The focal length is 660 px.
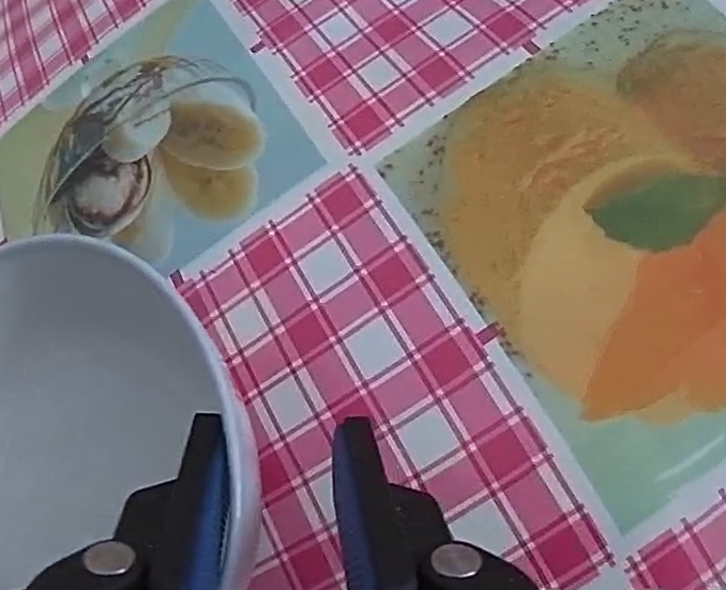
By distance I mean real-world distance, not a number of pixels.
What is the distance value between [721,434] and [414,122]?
115mm

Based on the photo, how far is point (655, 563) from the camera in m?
0.12

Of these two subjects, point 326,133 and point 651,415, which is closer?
point 651,415

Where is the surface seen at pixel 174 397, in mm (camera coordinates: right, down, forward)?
(-41, 23, 139)

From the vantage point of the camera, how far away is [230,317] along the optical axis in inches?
6.99

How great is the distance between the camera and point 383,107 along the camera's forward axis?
0.18 m

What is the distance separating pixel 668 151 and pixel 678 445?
7.3cm

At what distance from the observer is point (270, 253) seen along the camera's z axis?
18.0 centimetres

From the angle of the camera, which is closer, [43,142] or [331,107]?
[331,107]

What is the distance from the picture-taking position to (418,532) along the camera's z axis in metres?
0.09

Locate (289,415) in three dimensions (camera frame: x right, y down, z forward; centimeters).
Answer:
(-1.8, 3.0, 16.3)

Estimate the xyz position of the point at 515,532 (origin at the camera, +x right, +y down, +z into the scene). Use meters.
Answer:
(0.035, 0.052, 0.137)

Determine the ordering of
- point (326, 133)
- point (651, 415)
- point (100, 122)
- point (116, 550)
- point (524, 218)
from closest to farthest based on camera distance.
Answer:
point (116, 550) < point (651, 415) < point (524, 218) < point (326, 133) < point (100, 122)

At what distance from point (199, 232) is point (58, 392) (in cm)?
6.5

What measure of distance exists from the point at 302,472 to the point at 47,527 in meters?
0.07

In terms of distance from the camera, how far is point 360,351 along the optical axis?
6.42 inches

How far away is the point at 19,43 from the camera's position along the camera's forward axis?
0.853 ft

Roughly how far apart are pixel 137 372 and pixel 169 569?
74 mm

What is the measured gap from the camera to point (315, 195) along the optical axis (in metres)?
0.18

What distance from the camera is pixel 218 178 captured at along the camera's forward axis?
19.5cm

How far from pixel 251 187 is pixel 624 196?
0.10m

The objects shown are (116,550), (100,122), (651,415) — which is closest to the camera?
(116,550)
